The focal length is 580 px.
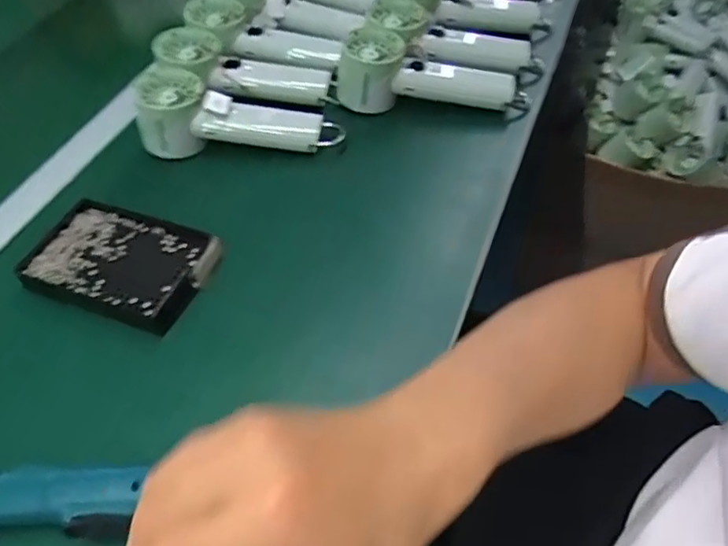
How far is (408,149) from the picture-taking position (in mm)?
567

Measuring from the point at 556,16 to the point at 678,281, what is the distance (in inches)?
18.61

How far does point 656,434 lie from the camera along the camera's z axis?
50.7 centimetres

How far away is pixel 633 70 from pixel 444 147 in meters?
0.747

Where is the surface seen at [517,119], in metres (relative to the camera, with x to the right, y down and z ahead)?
(0.154, -0.153, 0.585)

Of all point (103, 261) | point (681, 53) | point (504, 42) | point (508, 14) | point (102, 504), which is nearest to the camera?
point (102, 504)

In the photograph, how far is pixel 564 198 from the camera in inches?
41.29

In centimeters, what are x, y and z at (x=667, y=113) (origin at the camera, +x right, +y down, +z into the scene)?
(49.8, -26.1, 95.8)

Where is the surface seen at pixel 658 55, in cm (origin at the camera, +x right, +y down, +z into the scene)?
(54.8, -40.5, 108.8)

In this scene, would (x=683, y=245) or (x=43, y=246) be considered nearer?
(x=683, y=245)

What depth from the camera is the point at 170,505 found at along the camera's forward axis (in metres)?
0.221

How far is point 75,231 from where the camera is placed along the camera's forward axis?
49.7 centimetres

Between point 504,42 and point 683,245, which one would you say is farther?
point 504,42

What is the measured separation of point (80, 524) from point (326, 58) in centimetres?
49.0

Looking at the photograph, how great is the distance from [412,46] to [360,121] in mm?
90

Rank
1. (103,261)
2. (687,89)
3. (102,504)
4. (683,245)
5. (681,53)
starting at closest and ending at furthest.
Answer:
(102,504) → (683,245) → (103,261) → (687,89) → (681,53)

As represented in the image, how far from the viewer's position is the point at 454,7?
0.637 meters

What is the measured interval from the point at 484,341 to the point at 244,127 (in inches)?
12.85

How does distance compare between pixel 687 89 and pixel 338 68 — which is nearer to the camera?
pixel 338 68

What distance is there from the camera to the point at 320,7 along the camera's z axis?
2.301 ft

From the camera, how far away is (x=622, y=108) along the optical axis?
1024 mm

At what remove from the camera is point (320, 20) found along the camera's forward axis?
0.721 m

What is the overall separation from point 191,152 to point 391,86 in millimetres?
208
